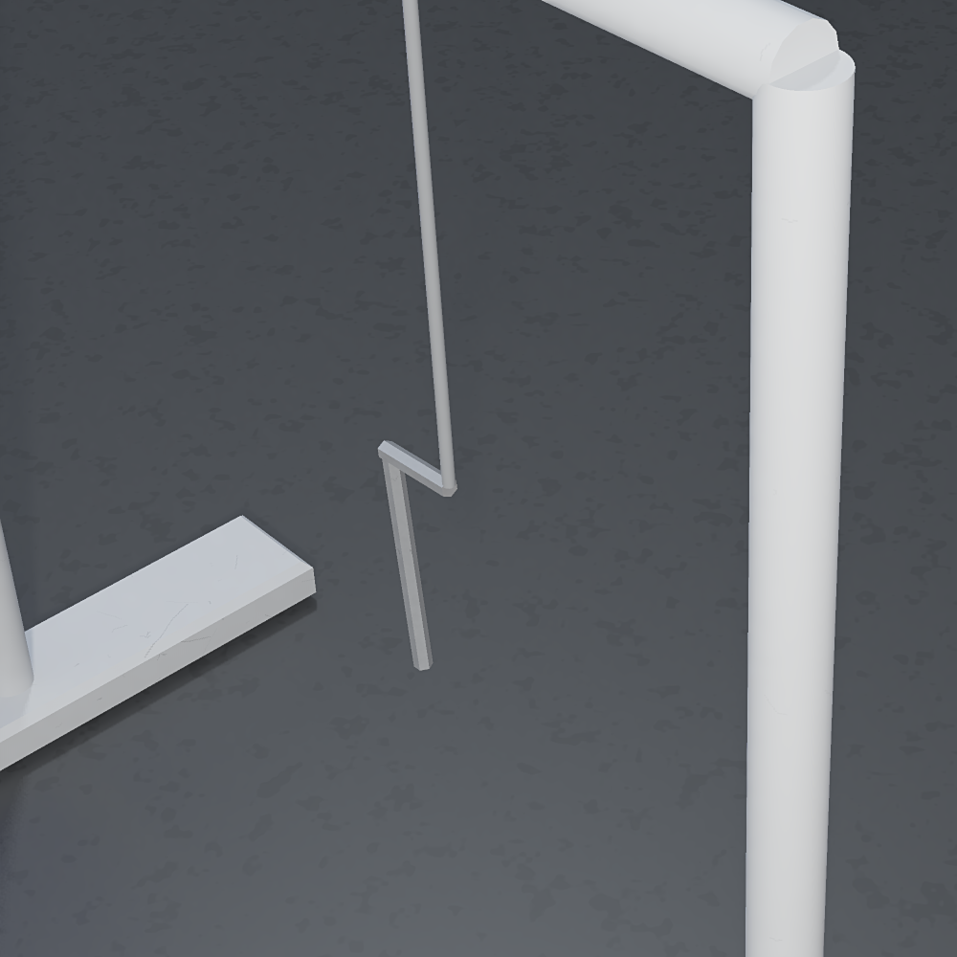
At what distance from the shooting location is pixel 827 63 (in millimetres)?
296

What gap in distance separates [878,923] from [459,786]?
102 mm

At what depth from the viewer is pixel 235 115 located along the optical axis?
0.853 meters

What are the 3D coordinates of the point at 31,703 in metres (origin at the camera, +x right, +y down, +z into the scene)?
(-0.106, 0.053, 0.604)

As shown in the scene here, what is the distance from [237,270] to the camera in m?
0.775

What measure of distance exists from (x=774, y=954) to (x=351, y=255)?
0.432 meters

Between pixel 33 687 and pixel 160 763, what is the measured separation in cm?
3.6

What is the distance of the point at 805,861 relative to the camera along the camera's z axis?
367 millimetres

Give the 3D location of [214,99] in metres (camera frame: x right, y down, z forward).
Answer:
(-0.089, -0.128, 0.863)

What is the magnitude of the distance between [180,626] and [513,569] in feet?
0.288

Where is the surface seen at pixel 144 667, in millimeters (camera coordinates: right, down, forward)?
(-81, 46, 618)

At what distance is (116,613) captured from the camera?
62.9cm

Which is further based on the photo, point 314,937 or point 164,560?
point 164,560

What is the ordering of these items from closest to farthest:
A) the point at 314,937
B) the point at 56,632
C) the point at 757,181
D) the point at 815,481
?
the point at 757,181 < the point at 815,481 < the point at 314,937 < the point at 56,632

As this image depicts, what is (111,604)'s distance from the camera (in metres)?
0.632

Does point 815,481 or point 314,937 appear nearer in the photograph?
point 815,481

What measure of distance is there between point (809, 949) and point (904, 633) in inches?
10.02

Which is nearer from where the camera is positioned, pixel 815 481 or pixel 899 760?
pixel 815 481

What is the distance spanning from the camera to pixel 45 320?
0.759 m

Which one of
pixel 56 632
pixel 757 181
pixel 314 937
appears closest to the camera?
pixel 757 181

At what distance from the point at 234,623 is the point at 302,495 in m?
0.061

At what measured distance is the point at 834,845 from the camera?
0.569 m

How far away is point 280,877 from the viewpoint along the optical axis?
0.571 m
